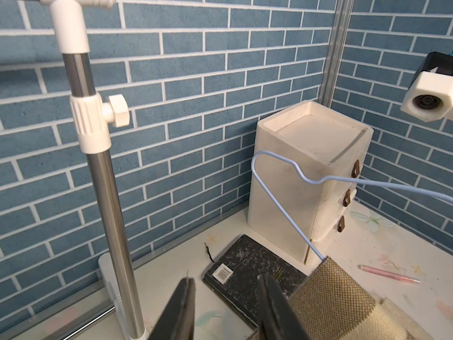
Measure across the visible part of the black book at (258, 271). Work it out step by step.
Real span ≈ 14.8 cm
Opposite edges: (228, 304), (275, 254)
Apparent span = √((275 - 228)² + (304 - 254)²) = 69 px
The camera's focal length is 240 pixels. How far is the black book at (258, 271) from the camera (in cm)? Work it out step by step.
Distance = focal length · real span / apparent span = 240 · 14.8 / 69 = 51.5 cm
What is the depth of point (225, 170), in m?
0.67
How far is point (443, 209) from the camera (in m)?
0.66
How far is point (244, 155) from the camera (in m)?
0.69
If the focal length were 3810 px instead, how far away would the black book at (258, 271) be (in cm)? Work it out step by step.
Distance = focal length · real span / apparent span = 3810 · 14.8 / 69 = 817.2 cm
